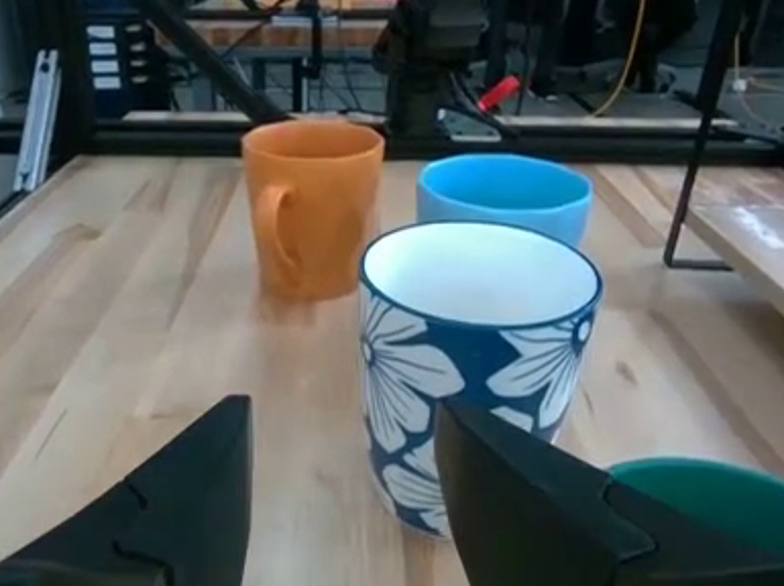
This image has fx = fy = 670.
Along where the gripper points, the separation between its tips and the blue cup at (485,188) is 0.289m.
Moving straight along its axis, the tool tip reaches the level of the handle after 0.281m.
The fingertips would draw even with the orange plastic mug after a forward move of 0.303m.
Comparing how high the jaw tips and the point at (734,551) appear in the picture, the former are higher.
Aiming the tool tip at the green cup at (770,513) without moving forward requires 0.098m to the right and 0.041m down.
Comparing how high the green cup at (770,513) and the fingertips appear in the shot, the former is lower.
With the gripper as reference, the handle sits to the left.
